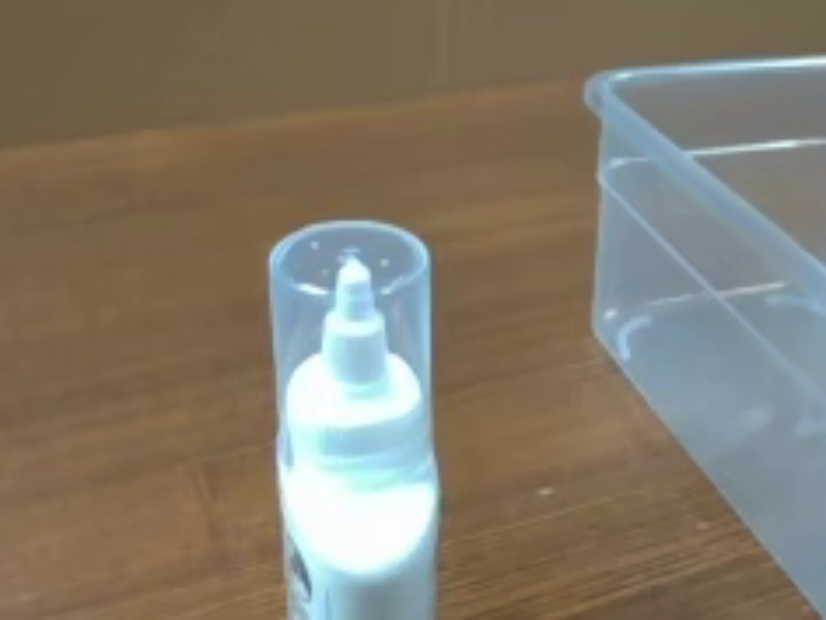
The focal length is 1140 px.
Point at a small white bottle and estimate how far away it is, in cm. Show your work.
Pixel: (355, 555)
Endpoints: (282, 538), (435, 533)
Size in the image = √((435 - 282)² + (538 - 533)²) = 153 px
Actual size ≈ 3.0 cm
Depth = focal length · actual size / size in the image = 1140 · 3.0 / 153 = 22.4 cm
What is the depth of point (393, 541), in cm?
20.8
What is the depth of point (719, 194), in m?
0.32
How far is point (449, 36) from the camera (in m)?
0.63
